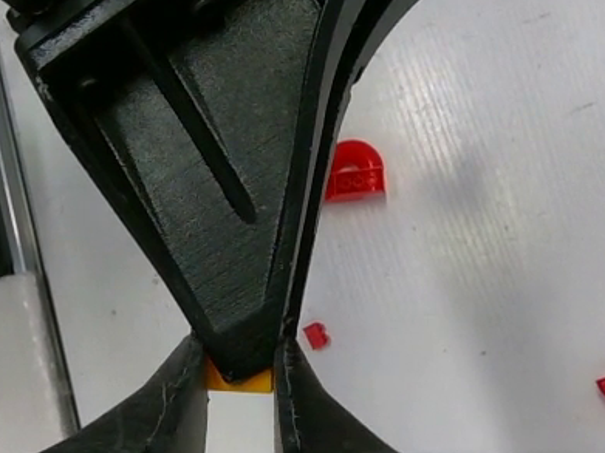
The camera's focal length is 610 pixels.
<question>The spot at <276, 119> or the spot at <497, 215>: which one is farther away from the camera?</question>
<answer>The spot at <497, 215>, I'd say.</answer>
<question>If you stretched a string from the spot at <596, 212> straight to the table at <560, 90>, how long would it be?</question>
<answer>Estimated: 7.9 cm.</answer>
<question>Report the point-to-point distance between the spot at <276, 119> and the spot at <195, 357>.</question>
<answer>About 5.3 cm.</answer>
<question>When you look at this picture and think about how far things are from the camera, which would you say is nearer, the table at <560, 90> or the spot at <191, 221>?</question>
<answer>The spot at <191, 221>.</answer>
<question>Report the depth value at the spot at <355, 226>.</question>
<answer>Estimated at 40.1 cm.</answer>
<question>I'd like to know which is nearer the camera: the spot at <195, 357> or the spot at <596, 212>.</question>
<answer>The spot at <195, 357> sits closer.</answer>
